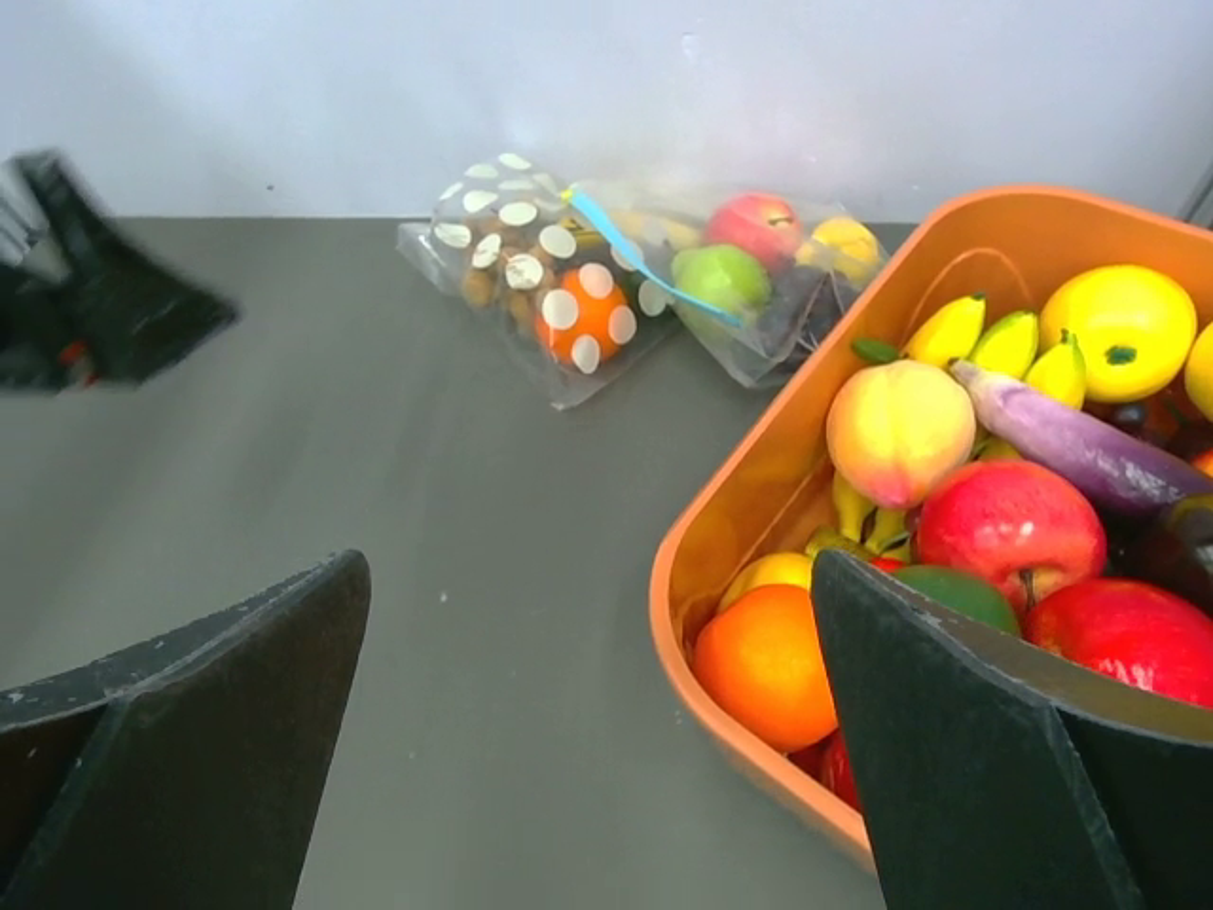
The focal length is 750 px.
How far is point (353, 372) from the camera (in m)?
0.65
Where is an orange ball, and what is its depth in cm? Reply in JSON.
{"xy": [582, 321], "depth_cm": 56.1}
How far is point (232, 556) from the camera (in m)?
0.56
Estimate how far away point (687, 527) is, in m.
0.34
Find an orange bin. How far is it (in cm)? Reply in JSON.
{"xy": [1013, 241], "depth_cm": 46.4}
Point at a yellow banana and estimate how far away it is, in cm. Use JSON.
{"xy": [950, 336], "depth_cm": 42.3}
